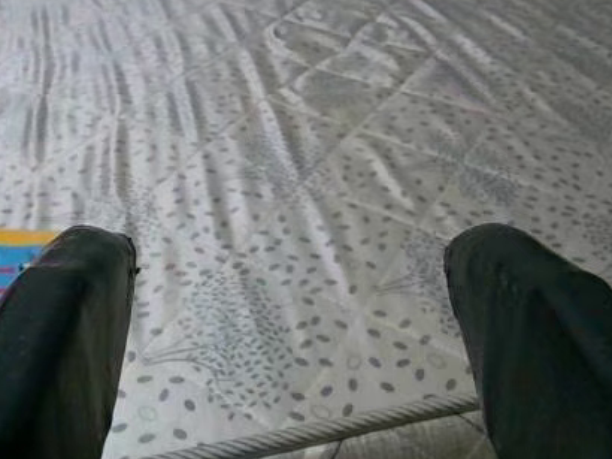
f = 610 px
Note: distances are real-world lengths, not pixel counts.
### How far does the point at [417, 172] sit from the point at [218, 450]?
11.3 inches

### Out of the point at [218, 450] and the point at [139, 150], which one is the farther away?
the point at [139, 150]

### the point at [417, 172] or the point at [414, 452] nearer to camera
the point at [414, 452]

